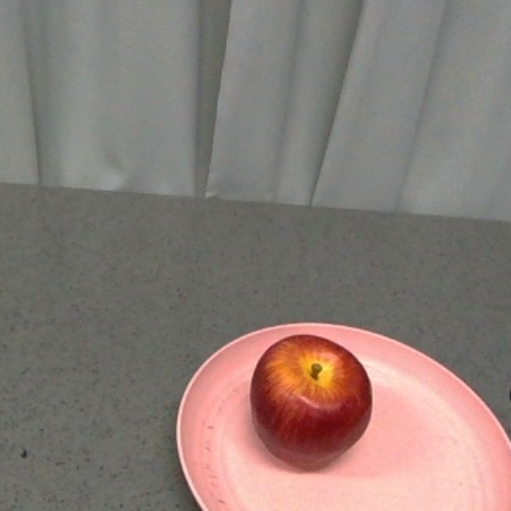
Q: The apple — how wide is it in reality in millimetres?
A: 78
